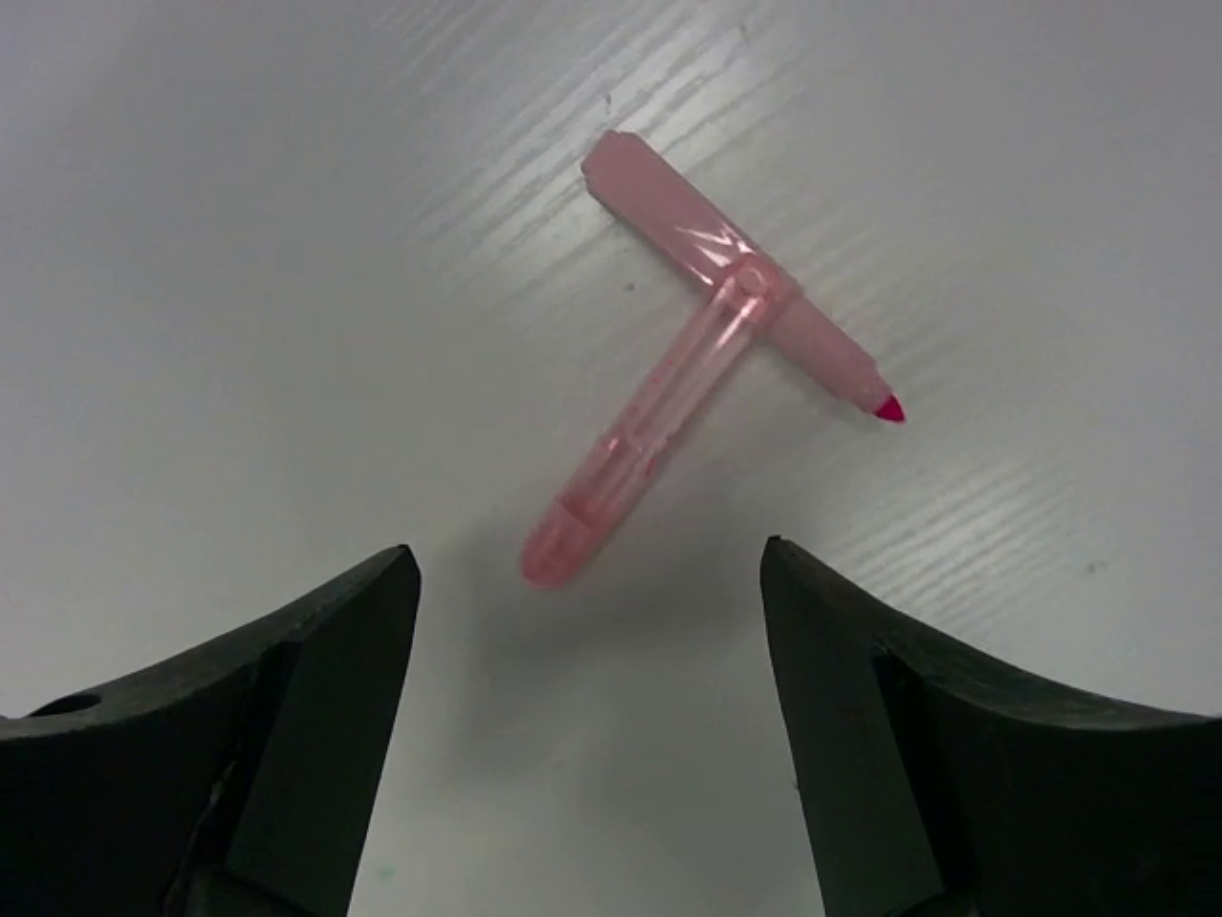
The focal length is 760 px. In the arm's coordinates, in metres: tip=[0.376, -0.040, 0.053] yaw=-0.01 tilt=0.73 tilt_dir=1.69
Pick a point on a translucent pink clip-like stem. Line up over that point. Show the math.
Translucent pink clip-like stem: pixel (625, 457)
Where the gripper would land: (604, 532)
Offset right in the picture ~ 0.005 m
Offset up in the picture ~ 0.017 m
Picture right, in the arm's axes = (cos(yaw), sin(yaw)) = (cos(-0.01), sin(-0.01)) = (1.000, -0.010)
Picture up, in the arm's axes = (-sin(yaw), cos(yaw)) = (0.010, 1.000)
Move = offset right * picture right + offset up * picture up = 0.005 * (1.000, -0.010) + 0.017 * (0.010, 1.000) = (0.005, 0.017) m
Goal = tip + move = (0.376, -0.040) + (0.005, 0.017) = (0.381, -0.023) m
Length of the move = sqrt(0.005**2 + 0.017**2) = 0.018 m
Lined up before the move (within 0.02 m)? 0.018 < 0.02, so yes
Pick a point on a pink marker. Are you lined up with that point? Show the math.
Pink marker: pixel (757, 297)
Where the gripper would land: (604, 532)
Offset right in the picture ~ 0.033 m
Offset up in the picture ~ 0.051 m
Picture right, in the arm's axes = (cos(yaw), sin(yaw)) = (cos(-0.01), sin(-0.01)) = (1.000, -0.010)
Picture up, in the arm's axes = (-sin(yaw), cos(yaw)) = (0.010, 1.000)
Move = offset right * picture right + offset up * picture up = 0.033 * (1.000, -0.010) + 0.051 * (0.010, 1.000) = (0.034, 0.051) m
Goal = tip + move = (0.376, -0.040) + (0.034, 0.051) = (0.410, 0.011) m
Length of the move = sqrt(0.034**2 + 0.051**2) = 0.061 m
Lined up (within 0.02 m)? 0.061 >= 0.02, so no
